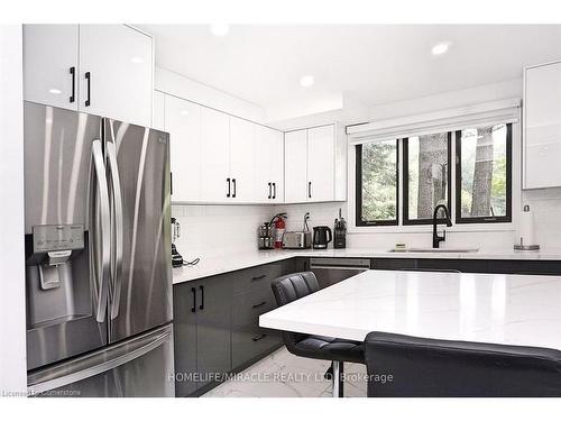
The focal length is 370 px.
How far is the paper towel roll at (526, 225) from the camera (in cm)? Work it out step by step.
Endpoints: (524, 204), (527, 247)
True size ≈ 35.2 cm
Size in pixels = sqrt((527 - 524)^2 + (247 - 204)^2) = 43 px
Distance = focal length * true size / size in pixels = 370 * 35.2 / 43 = 302.9 cm
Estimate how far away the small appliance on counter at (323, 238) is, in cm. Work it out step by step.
Endpoints: (322, 225), (322, 249)
True size ≈ 25.1 cm
Size in pixels = 249 - 225 = 24 px
Distance = focal length * true size / size in pixels = 370 * 25.1 / 24 = 387.0 cm
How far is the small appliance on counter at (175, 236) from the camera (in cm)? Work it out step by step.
Endpoints: (175, 218), (177, 267)
True size ≈ 39.4 cm
Size in pixels = sqrt((177 - 175)^2 + (267 - 218)^2) = 49 px
Distance = focal length * true size / size in pixels = 370 * 39.4 / 49 = 297.5 cm
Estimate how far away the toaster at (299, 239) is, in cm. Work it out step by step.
Endpoints: (282, 240), (311, 240)
True size ≈ 31.1 cm
Size in pixels = 311 - 282 = 29 px
Distance = focal length * true size / size in pixels = 370 * 31.1 / 29 = 396.8 cm
